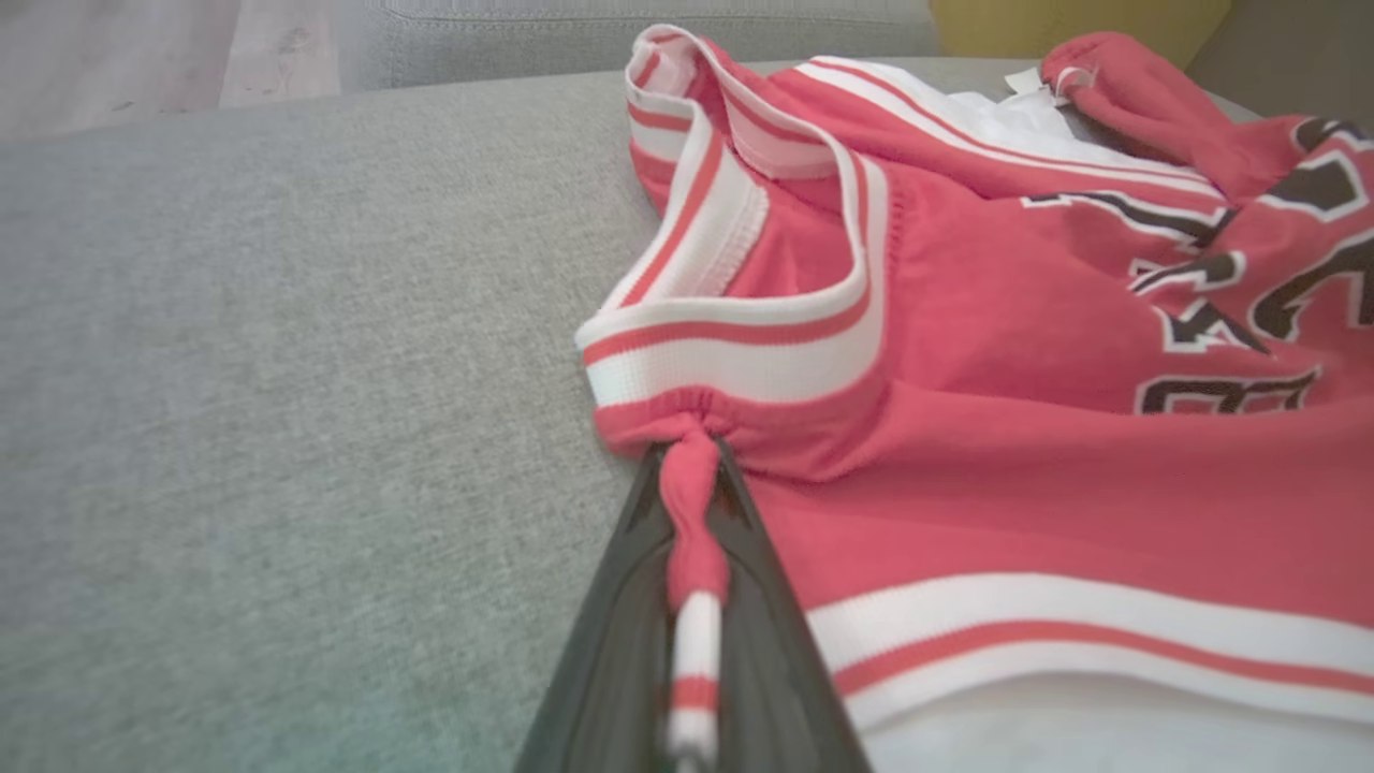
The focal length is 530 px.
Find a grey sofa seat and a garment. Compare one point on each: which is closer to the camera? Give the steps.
Grey sofa seat: at (412, 41), depth ≈ 35.3 cm
Garment: at (1009, 334), depth ≈ 10.7 cm
Depths: 10.7 < 35.3
Closer: garment
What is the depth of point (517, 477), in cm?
9.4
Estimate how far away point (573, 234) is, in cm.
13.8
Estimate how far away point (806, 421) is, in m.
0.094
